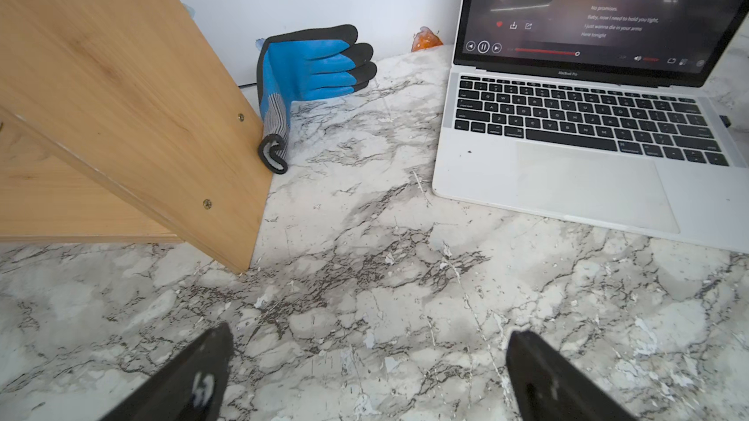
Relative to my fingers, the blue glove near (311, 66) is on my left.
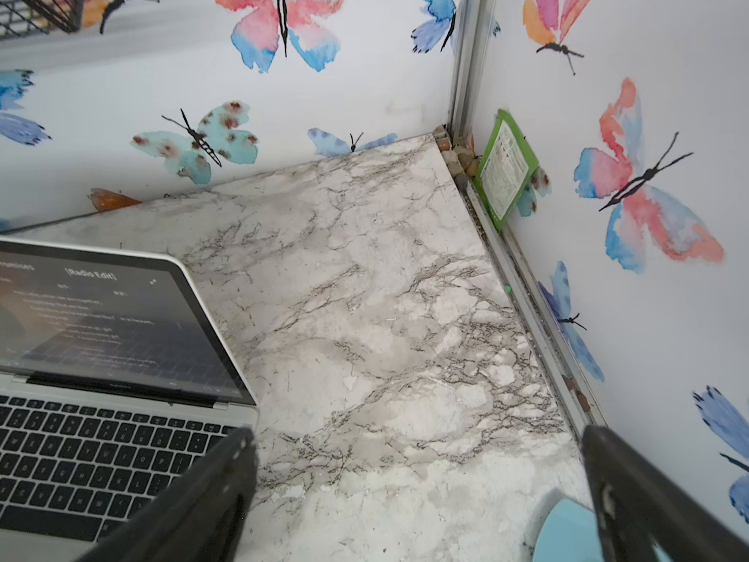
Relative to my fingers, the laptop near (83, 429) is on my left.
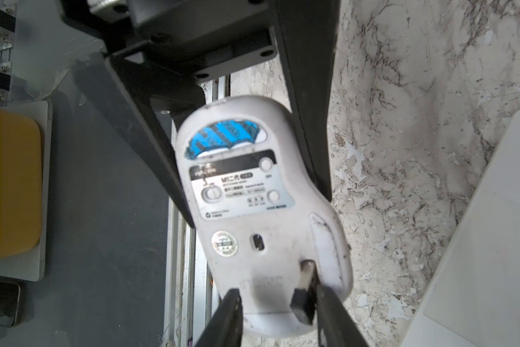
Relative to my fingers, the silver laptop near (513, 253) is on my right.
